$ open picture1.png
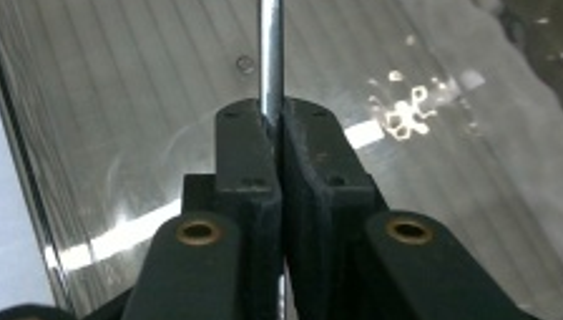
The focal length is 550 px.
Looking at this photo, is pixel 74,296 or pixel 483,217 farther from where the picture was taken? pixel 483,217
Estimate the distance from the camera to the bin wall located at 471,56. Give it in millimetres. 204
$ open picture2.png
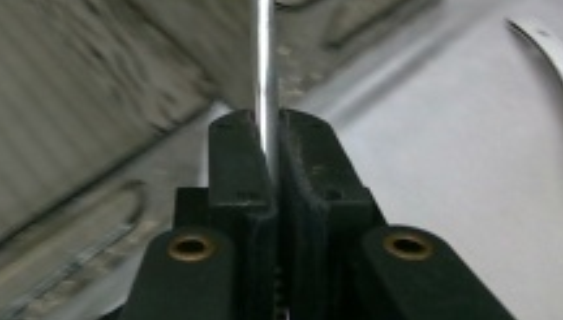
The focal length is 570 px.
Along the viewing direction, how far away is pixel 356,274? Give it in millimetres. 75
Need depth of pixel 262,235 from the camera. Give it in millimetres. 80
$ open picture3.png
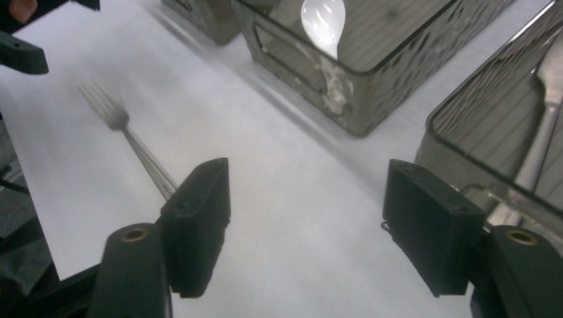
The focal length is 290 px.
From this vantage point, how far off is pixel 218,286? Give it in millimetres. 205
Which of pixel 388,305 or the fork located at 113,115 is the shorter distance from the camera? pixel 388,305
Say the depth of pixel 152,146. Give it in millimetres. 274
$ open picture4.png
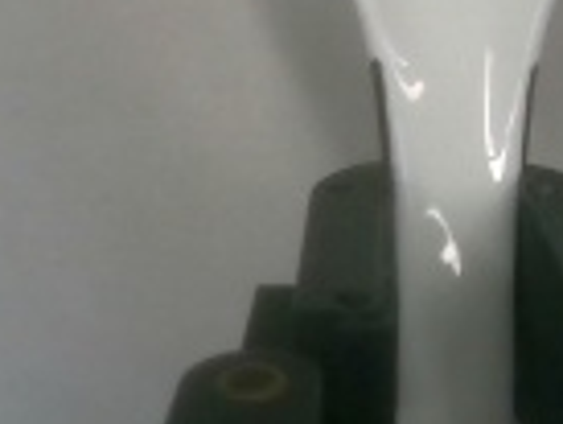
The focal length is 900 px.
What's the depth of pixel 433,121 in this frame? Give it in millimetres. 85
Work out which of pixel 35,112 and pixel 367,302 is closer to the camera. pixel 367,302
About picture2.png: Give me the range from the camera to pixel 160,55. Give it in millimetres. 190
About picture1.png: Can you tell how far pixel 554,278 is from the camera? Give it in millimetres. 201
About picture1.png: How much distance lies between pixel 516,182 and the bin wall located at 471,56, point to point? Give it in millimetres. 49
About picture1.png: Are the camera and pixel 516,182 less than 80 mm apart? no
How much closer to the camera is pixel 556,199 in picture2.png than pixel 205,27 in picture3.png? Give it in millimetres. 42
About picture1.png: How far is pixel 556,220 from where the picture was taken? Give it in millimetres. 200
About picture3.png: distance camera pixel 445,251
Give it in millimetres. 70
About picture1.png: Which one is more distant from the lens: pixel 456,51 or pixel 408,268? pixel 456,51
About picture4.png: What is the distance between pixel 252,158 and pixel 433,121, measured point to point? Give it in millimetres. 57
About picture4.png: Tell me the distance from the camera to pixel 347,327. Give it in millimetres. 71
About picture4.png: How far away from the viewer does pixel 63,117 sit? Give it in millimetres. 144
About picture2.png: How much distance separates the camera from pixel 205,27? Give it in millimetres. 235
